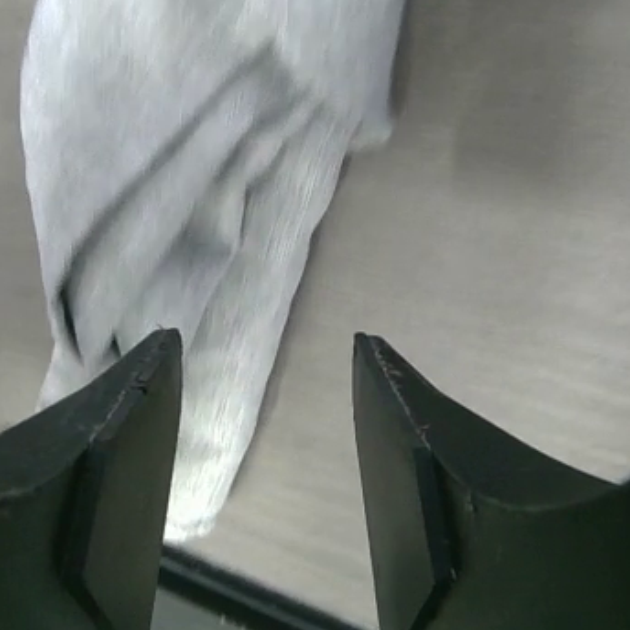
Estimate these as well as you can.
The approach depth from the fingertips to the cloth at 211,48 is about 7.5 cm.
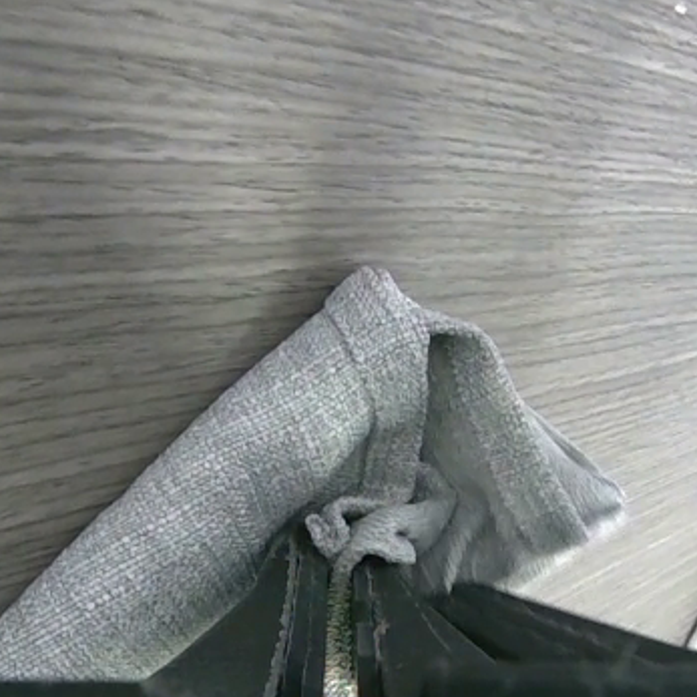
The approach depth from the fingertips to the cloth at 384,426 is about 1.0 cm.
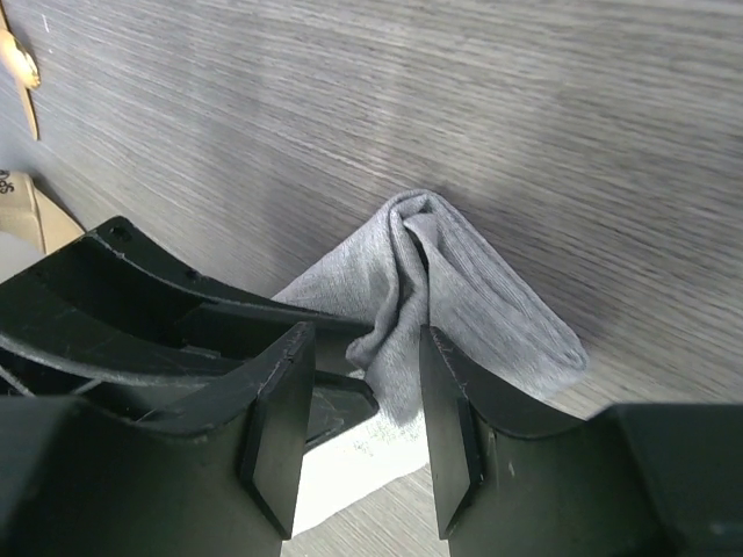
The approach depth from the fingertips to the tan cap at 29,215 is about 21.4 cm.
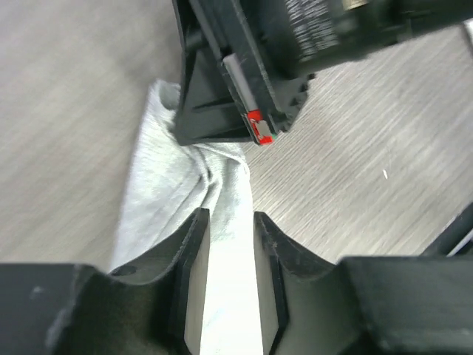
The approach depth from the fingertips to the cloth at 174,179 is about 6.8 cm.
